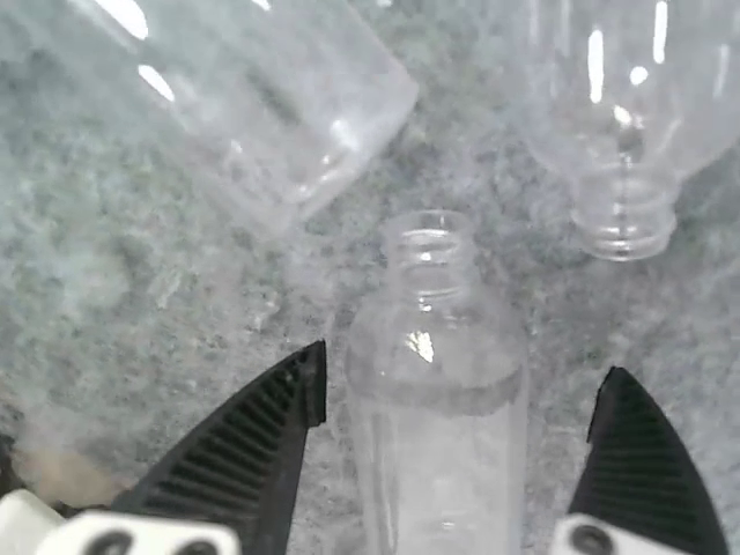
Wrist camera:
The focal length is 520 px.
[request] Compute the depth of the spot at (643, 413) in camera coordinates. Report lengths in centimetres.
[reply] It's roughly 10.2cm from the lens.
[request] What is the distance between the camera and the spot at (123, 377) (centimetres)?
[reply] Its depth is about 14.9cm.
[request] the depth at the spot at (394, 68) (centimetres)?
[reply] 11.9cm from the camera.
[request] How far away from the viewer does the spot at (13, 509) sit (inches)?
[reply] Its depth is about 5.2in.
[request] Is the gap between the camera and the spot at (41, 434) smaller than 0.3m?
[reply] Yes.
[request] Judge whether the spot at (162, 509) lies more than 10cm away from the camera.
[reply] No.
